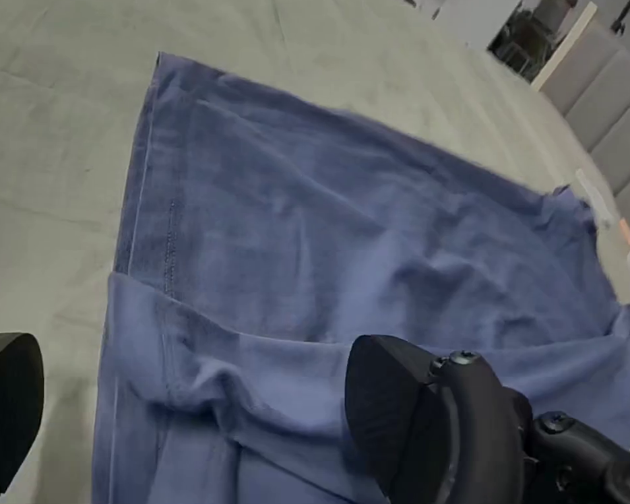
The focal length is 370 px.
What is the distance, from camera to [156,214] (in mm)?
152

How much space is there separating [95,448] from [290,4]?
1.514 ft

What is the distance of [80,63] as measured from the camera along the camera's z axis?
169 millimetres

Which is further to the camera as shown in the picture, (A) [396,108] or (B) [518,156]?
(B) [518,156]

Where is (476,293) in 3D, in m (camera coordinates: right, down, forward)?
(0.111, 0.032, 0.249)

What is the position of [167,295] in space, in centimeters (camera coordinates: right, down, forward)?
(-5.6, 1.8, 13.8)

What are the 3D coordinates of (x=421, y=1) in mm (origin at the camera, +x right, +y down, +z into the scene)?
(1292, -2455, 3299)

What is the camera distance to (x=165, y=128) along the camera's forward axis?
177 millimetres

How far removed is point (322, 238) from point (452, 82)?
0.473 m

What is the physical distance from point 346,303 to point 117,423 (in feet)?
0.376

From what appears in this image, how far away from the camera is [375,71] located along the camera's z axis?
1.252 feet

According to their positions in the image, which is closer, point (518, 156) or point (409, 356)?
point (409, 356)

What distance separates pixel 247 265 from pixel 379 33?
471mm

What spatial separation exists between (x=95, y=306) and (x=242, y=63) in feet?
0.696

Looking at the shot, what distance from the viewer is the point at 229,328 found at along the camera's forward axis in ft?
0.483

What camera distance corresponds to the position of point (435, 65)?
21.24 inches

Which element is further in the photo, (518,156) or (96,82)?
(518,156)

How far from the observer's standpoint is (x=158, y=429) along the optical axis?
11.5 cm

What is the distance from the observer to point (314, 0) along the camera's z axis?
436 millimetres

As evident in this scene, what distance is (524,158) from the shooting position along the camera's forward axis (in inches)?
20.63

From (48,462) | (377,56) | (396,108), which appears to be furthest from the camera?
(377,56)

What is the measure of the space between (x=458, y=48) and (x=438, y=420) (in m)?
0.896

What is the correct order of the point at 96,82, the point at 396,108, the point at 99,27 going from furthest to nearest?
the point at 396,108 → the point at 99,27 → the point at 96,82
